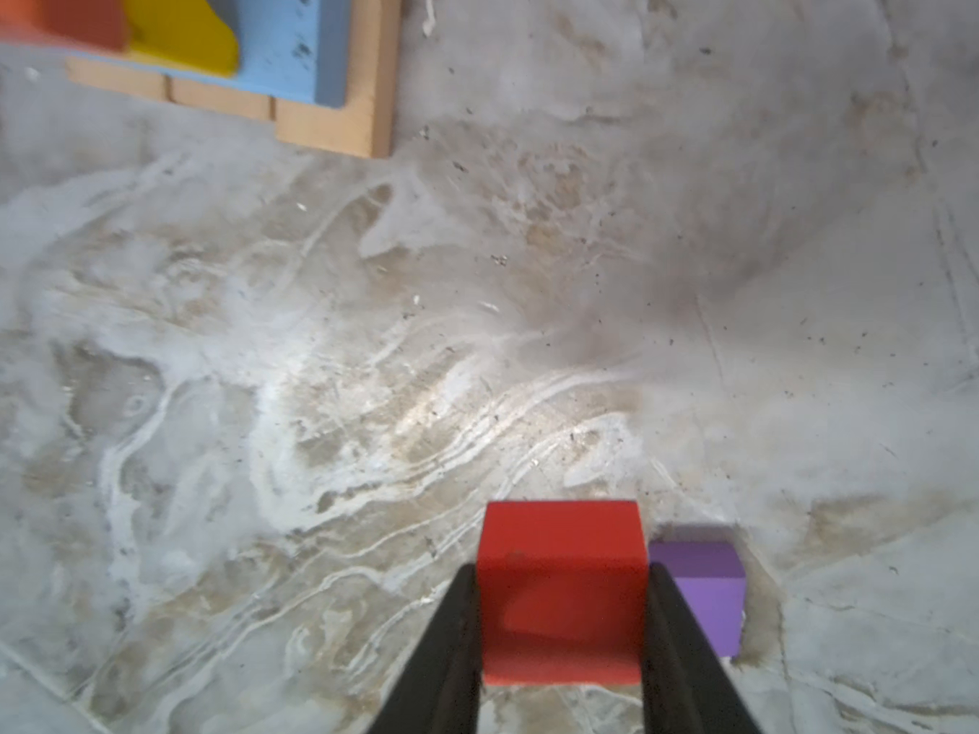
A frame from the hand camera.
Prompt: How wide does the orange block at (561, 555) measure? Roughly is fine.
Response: ~3 centimeters

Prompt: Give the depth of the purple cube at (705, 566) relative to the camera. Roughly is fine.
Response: ~16 centimeters

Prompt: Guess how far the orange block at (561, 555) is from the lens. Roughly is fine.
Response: ~9 centimeters

